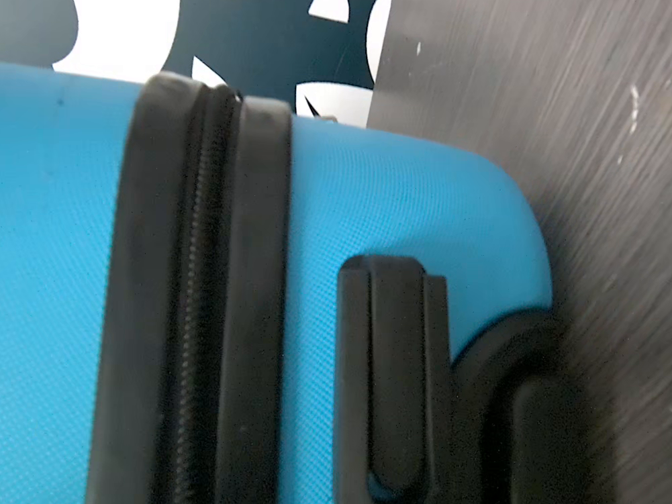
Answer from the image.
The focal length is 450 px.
* **depth at the spot at (300,59):** 18 inches
* **depth at the spot at (558,202):** 6 inches
* **depth at the spot at (278,285):** 4 inches
* **depth at the spot at (29,370):** 4 inches
* **depth at the spot at (25,221):** 4 inches
* **depth at the spot at (640,103):** 4 inches
